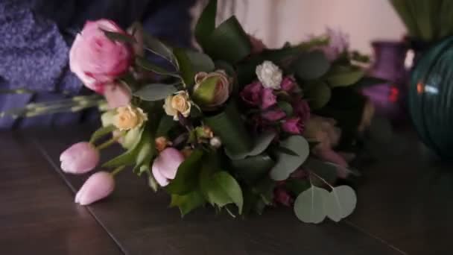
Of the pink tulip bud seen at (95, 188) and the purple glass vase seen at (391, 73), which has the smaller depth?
The closer one is the pink tulip bud.

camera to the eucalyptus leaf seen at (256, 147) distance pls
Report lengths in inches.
Maybe 35.5 in.

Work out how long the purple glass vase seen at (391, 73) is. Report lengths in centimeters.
13.3 cm end to end.

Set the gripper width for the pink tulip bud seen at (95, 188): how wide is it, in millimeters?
About 27 mm across.

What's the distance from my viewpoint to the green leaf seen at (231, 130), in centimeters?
The camera is 88.0 cm from the green leaf seen at (231, 130).

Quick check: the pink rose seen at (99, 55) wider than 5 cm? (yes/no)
Yes

